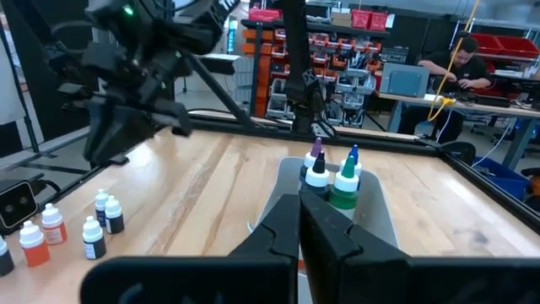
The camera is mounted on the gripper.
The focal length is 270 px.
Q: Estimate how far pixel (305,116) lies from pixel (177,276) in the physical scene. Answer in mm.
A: Measured in 3D, the distance from pixel (177,276) to pixel (305,116) is 692 mm.
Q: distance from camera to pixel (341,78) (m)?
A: Pixel (341,78) sits 2.192 m from the camera.
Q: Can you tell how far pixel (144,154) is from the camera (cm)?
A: Measured from the camera, pixel (144,154) is 55.2 cm away.
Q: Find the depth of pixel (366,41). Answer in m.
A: From where the picture was taken, pixel (366,41) is about 2.113 m away.
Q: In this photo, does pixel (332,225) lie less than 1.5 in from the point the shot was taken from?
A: no
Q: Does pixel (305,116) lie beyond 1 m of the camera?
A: no
